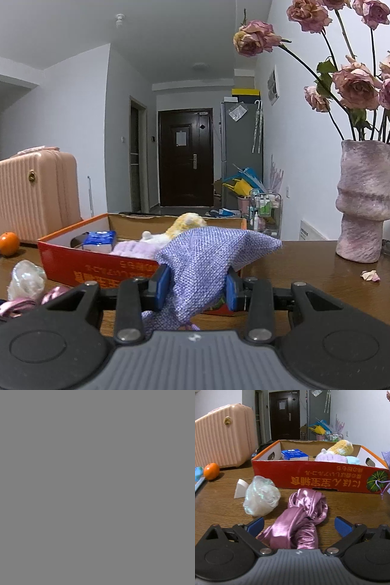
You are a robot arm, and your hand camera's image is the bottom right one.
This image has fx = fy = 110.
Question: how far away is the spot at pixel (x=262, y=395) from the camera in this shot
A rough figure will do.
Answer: ~284 centimetres

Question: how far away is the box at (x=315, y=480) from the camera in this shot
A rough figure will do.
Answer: ~24 centimetres

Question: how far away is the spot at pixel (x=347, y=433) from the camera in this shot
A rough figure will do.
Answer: ~148 centimetres

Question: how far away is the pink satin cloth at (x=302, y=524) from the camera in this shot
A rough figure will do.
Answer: ~13 centimetres

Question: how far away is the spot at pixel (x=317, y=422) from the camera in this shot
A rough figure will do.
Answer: ~226 centimetres

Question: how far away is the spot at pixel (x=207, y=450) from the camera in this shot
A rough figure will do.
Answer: ~34 centimetres

